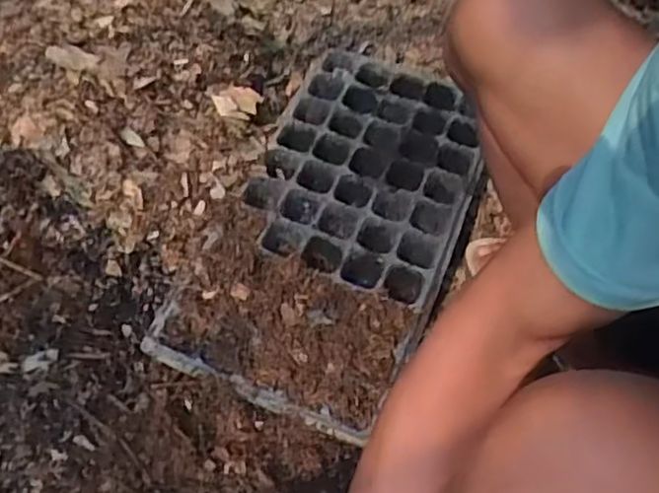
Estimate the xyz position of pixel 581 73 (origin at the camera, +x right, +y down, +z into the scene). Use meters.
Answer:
(0.177, -0.122, 0.479)

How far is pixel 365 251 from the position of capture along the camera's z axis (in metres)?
0.824

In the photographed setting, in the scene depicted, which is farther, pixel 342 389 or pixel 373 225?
pixel 373 225

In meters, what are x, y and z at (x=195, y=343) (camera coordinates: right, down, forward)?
(-0.147, 0.107, 0.752)

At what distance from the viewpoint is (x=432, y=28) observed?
43.30 inches

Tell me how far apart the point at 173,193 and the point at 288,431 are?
0.310 meters

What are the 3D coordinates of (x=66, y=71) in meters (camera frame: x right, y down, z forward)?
(-0.306, -0.204, 0.794)

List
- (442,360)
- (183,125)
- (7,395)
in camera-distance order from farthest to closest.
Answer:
(183,125) > (7,395) > (442,360)

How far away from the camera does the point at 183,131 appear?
0.842 meters

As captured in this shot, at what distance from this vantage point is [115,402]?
69.3 cm

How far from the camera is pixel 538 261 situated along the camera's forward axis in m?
0.416

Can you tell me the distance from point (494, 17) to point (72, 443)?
1.712ft

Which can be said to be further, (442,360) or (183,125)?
(183,125)

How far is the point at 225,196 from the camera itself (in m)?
0.844

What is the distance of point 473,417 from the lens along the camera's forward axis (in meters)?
0.440

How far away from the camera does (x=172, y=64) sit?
834 millimetres

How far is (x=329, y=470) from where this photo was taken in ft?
2.361

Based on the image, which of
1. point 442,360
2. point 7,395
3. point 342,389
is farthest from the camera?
point 342,389

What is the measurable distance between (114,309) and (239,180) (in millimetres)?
218

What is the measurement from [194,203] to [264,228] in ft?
0.294

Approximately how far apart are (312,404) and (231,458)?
0.101 metres

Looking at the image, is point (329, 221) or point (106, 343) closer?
point (106, 343)

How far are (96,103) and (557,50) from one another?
0.532 m
